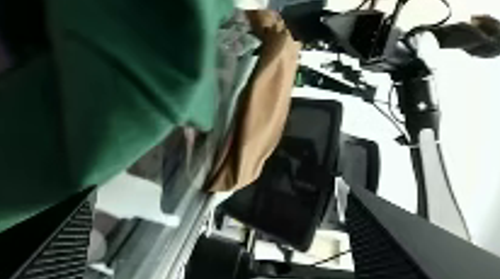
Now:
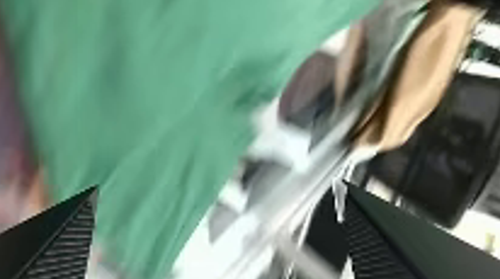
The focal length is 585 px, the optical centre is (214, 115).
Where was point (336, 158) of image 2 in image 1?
[197, 209]
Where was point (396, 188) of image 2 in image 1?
[247, 220]
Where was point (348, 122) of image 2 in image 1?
[203, 171]
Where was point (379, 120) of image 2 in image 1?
[232, 162]
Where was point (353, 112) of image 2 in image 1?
[207, 160]
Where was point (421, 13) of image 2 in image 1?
[256, 55]
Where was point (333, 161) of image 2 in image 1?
[195, 212]
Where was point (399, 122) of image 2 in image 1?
[249, 162]
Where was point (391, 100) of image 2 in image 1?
[241, 141]
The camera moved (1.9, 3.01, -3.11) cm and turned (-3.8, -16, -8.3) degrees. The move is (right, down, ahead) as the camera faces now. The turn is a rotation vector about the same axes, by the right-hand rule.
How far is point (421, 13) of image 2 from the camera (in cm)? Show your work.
Same point in image 1: (256, 55)
Lens distortion: small
Corrected for the turn = (256, 55) rotated by (3.8, 16, 8.3) degrees = (441, 30)
Shift in x = 441 - 421 = 20 px
Pixels from centre = 441 - 214 = 227 px
Depth = (focal length × move right - pixels from centre × move ahead) / shift = (585 × 1.9 - 227 × (-3.11)) / 20 = (1111.5 - (-705.97)) / 20 = 1817.47 / 20 = 90.9 cm
